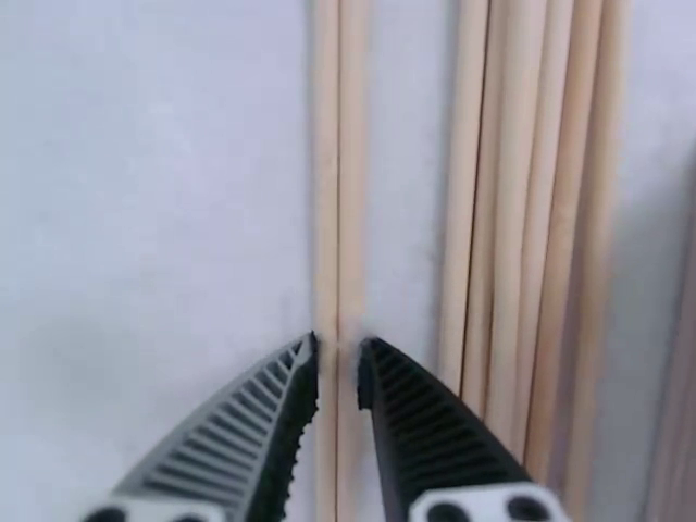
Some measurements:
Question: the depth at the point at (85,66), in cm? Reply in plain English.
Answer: The point at (85,66) is at a depth of 11.4 centimetres.

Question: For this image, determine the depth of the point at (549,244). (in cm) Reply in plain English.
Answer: The camera sees the point at (549,244) at a depth of 11.7 centimetres.

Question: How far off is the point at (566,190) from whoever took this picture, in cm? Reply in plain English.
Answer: Seen from the camera, the point at (566,190) lies at a depth of 11.3 centimetres.

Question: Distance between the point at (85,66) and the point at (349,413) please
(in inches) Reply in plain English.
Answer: The 3D distance between the point at (85,66) and the point at (349,413) comes to 4.2 inches.

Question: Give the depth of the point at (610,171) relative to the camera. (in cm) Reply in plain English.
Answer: In camera coordinates, the point at (610,171) has a depth of 11.3 centimetres.

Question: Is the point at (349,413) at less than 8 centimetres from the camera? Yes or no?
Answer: no

